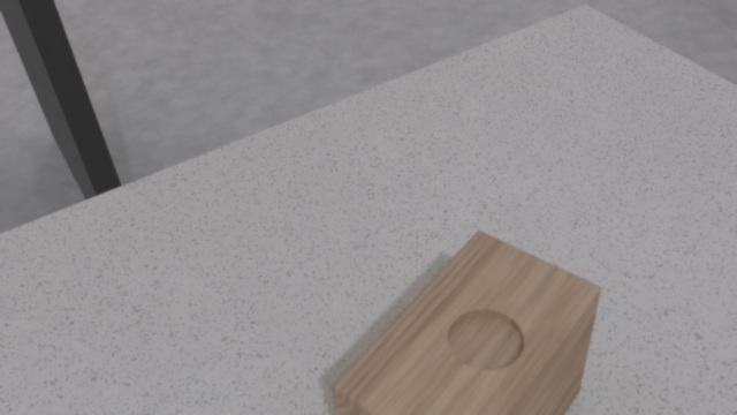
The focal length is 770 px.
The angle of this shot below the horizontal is 42°.
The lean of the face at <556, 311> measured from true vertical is 90°.
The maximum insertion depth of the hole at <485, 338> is 0.004 m.
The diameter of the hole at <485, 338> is 0.023 m.
